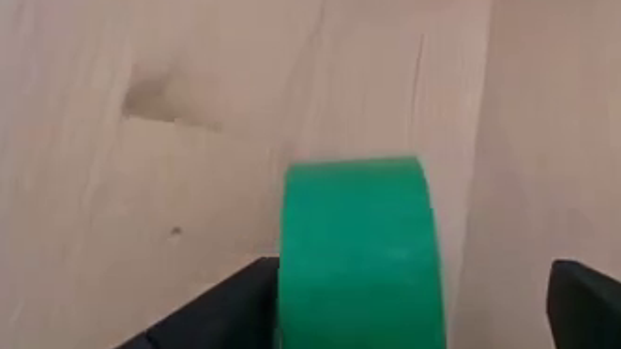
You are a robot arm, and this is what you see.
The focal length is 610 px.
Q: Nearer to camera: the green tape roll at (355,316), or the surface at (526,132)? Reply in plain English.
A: the green tape roll at (355,316)
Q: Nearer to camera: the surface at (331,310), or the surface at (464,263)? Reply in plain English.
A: the surface at (331,310)
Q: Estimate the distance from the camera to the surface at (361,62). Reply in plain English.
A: Close to 16.2 cm.
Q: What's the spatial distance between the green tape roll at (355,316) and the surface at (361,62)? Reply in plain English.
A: Around 8.8 cm, point to point.
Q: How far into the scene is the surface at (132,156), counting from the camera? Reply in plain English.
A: I'd estimate 15.9 cm.
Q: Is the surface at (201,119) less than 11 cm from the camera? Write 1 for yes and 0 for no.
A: 0
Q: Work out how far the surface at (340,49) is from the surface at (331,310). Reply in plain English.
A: That's roughly 9.0 cm.
